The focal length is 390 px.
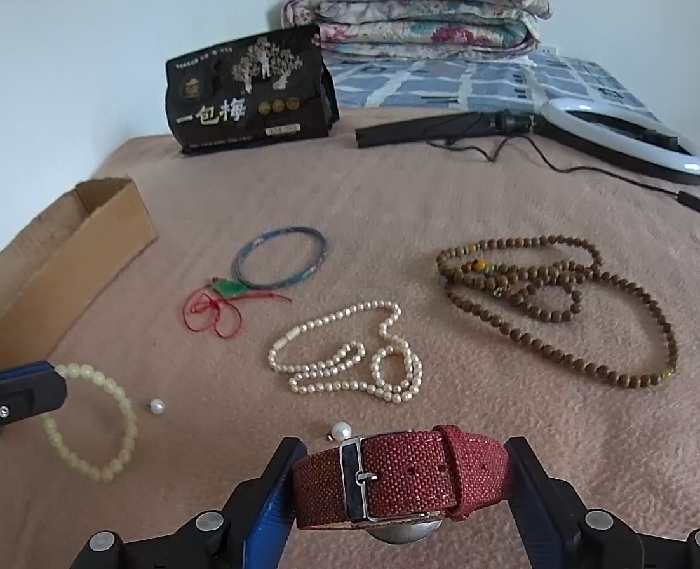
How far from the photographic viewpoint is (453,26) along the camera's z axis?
87.1cm

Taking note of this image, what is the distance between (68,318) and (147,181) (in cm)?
27.6

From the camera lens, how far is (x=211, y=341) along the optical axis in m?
0.225

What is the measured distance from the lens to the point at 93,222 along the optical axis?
0.270 m

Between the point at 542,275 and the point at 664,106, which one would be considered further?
the point at 664,106

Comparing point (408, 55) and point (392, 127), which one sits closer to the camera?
point (392, 127)

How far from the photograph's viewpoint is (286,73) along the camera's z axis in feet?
1.416

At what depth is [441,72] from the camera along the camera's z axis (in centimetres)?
78.8

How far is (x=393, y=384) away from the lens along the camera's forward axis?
0.182m

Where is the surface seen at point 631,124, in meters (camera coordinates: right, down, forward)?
(0.415, -0.269, 0.452)

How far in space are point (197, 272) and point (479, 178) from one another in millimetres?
251

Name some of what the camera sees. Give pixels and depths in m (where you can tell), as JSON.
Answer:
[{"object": "pale-green bead bracelet", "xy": [95, 423]}, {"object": "red woven-strap watch", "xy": [400, 480], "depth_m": 0.072}]

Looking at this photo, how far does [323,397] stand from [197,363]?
0.275 feet

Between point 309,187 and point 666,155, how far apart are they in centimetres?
37.6

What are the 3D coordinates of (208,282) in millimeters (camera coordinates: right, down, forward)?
(-103, -4, 271)

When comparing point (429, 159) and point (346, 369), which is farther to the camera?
point (429, 159)

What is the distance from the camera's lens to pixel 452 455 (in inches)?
2.97

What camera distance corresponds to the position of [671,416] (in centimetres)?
13.5
